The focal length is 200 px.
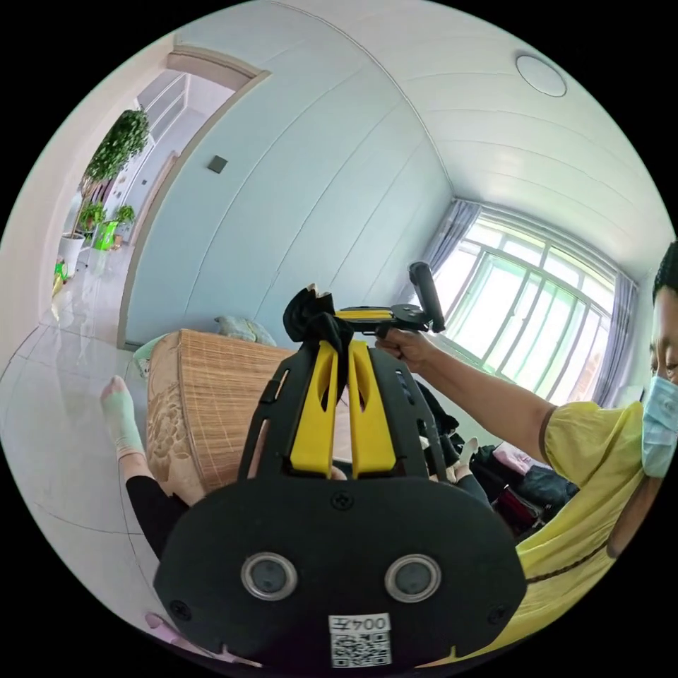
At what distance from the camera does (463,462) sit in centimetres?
104.4

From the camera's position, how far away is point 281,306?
1.977m
